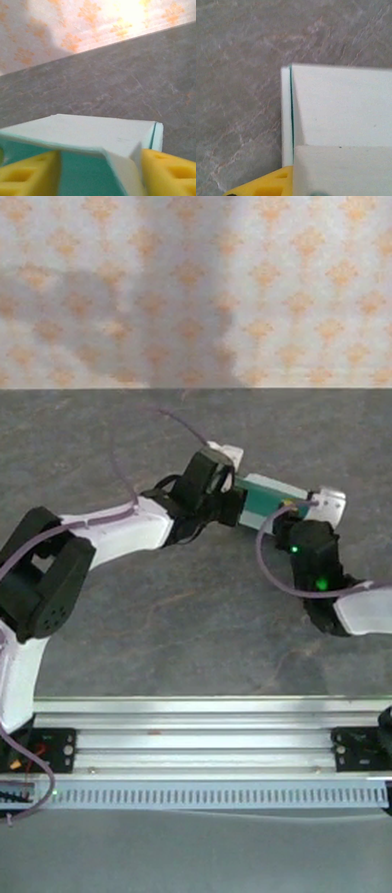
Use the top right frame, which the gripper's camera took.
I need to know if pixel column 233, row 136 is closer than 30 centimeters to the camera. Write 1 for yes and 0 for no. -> 1
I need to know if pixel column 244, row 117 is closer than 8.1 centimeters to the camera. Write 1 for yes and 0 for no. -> 0
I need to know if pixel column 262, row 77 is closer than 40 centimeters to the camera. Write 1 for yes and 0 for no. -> 1
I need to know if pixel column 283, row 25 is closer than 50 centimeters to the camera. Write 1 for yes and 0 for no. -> 1
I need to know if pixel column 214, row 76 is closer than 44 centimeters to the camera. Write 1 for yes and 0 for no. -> 1
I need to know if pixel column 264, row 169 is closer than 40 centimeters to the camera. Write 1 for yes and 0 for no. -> 1
